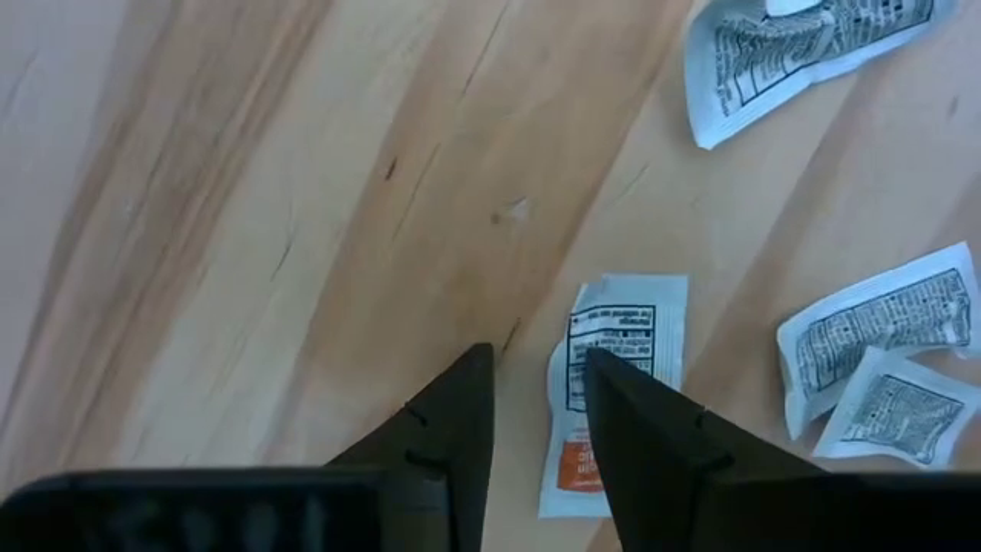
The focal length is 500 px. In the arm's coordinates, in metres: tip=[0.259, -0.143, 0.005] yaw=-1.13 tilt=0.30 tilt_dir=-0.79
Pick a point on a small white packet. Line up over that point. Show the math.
Small white packet: pixel (629, 312)
Where the gripper would land: (533, 360)
Error right in the picture ≈ 0.023 m
Error up in the picture ≈ 0.010 m
Picture right, in the arm's axes = (cos(yaw), sin(yaw)) = (cos(-1.13), sin(-1.13)) = (0.427, -0.904)
Picture up, in the arm's axes = (-sin(yaw), cos(yaw)) = (0.904, 0.427)
Move = error right · picture right + error up · picture up = 0.023 · (0.427, -0.904) + 0.010 · (0.904, 0.427) = (0.019, -0.017) m
New position = tip + move = (0.259, -0.143) + (0.019, -0.017) = (0.278, -0.160) m
Length of the move = √(0.019² + (-0.017)²) = 0.025 m
Already lined up (within 0.02 m)? 0.025 ≥ 0.02, so no
